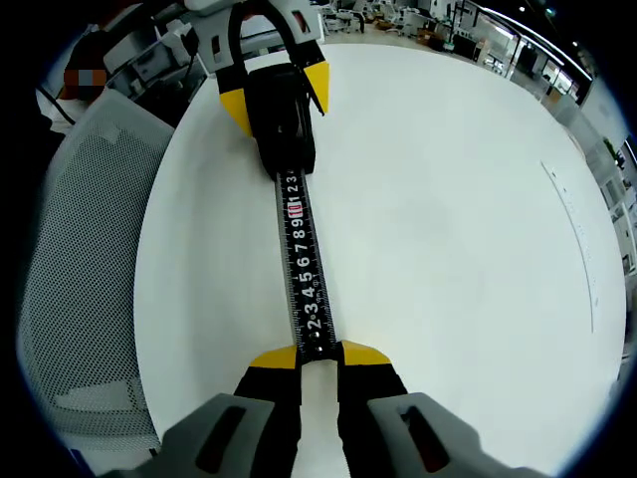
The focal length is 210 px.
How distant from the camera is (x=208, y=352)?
126 mm

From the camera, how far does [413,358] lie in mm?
118

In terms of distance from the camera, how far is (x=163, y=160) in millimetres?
207

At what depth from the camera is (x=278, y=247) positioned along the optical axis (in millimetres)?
152

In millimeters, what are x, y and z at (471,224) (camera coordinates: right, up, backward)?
(129, 19, -148)

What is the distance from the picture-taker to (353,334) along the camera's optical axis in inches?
5.01

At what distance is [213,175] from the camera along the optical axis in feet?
0.603

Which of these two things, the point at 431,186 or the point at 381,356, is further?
the point at 431,186

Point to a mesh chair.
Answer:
[91, 259]

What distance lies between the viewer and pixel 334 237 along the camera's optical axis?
0.151 metres

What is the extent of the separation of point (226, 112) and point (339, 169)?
20.1 cm

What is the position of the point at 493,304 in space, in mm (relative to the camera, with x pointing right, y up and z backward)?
(138, -47, -123)

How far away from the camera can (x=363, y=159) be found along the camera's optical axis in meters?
0.177

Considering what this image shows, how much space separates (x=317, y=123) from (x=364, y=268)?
162mm

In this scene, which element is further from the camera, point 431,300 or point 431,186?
point 431,186

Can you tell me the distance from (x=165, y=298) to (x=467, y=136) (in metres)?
0.367

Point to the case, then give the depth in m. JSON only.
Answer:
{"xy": [281, 114], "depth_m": 0.126}

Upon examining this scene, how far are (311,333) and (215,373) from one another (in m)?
0.084

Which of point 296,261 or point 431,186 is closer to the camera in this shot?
point 296,261
